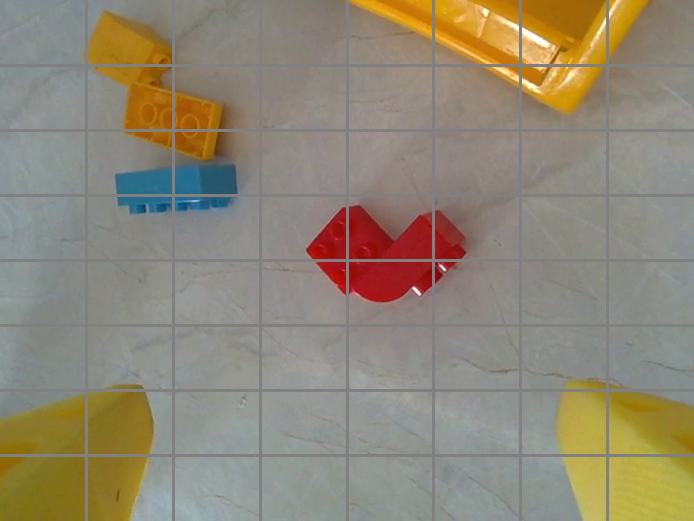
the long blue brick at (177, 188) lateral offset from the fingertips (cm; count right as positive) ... -9
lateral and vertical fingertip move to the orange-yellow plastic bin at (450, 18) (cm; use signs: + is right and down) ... (4, -6)
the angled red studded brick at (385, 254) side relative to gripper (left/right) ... right
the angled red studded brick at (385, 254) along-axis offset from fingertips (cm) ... 12
